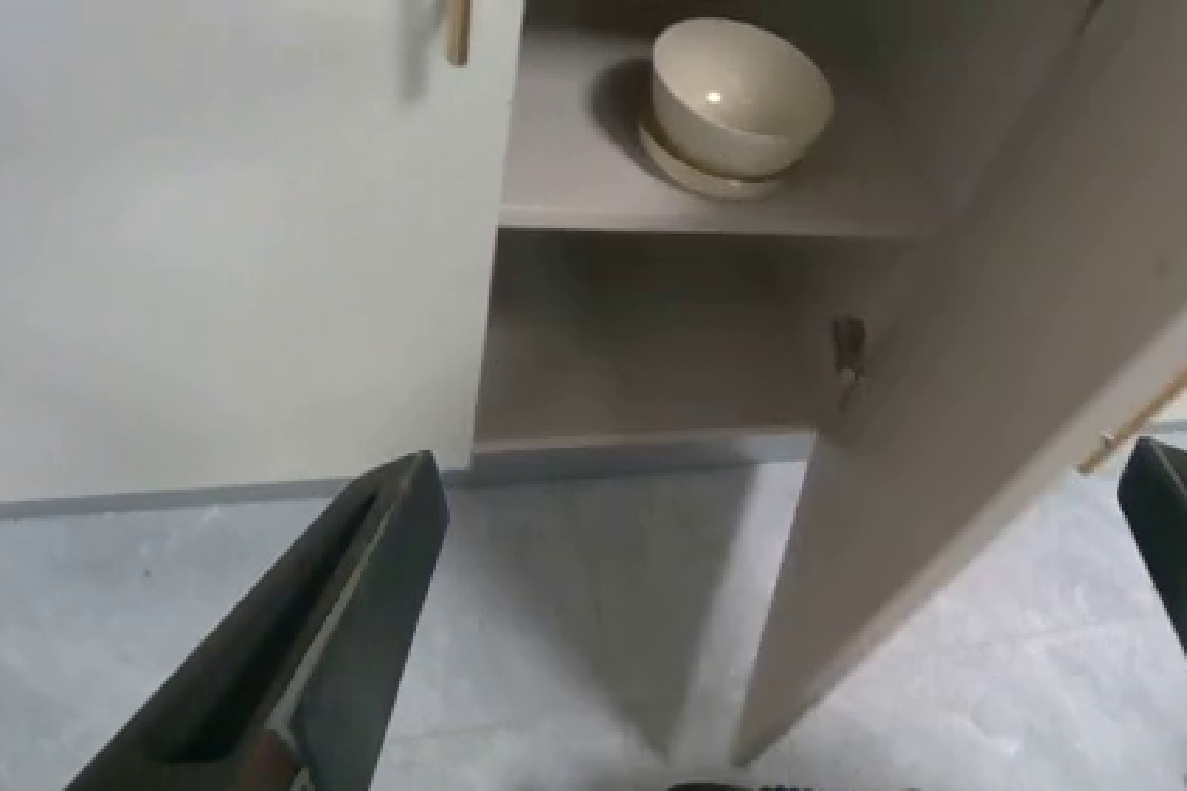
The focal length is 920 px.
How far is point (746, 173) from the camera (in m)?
0.718
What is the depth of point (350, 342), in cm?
69.2
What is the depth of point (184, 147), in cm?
52.1
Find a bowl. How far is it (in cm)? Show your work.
Pixel: (743, 99)
Opposite edges: (653, 98), (831, 98)
Apparent size = 831 − 653 = 178 px
True size ≈ 14.4 cm
Distance from the camera = focal length × true size ÷ apparent size = 920 × 14.4 ÷ 178 = 74.4 cm
